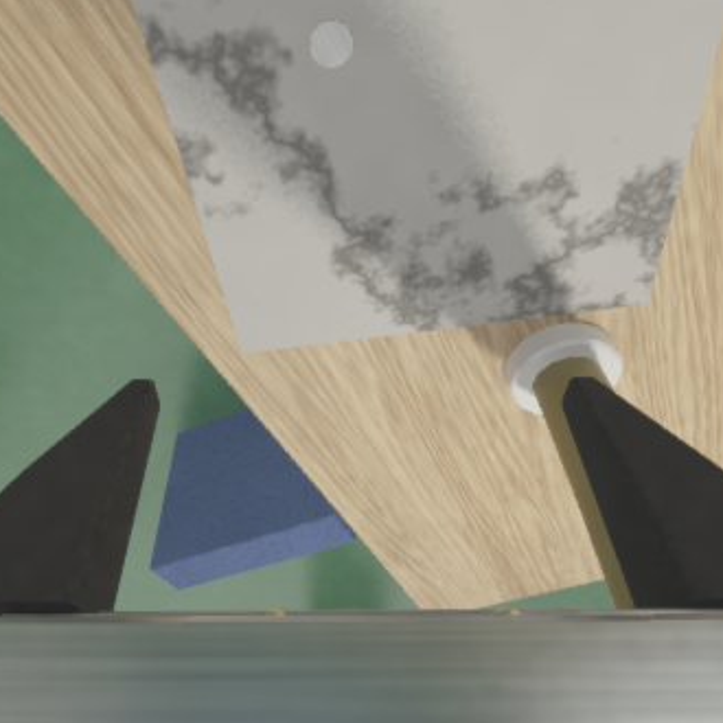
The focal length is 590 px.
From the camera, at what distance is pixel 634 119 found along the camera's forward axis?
0.373 meters

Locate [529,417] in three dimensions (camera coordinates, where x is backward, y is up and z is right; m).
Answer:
(-0.569, -0.050, 0.155)

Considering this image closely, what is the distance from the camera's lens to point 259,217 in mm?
397

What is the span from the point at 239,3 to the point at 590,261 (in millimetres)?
299

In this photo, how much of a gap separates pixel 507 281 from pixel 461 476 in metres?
0.249

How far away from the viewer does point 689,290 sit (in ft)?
1.565

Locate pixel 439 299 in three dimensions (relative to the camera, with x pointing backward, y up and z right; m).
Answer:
(-0.459, 0.050, 0.059)

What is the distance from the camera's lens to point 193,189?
1.239ft

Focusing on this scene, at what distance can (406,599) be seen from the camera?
270.6 centimetres

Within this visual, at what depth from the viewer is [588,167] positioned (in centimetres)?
39.3

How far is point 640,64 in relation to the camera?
13.77 inches

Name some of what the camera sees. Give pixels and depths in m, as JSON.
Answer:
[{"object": "coin", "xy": [331, 44], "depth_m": 0.323}]

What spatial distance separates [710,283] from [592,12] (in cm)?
24.3

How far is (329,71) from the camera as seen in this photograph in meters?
0.334
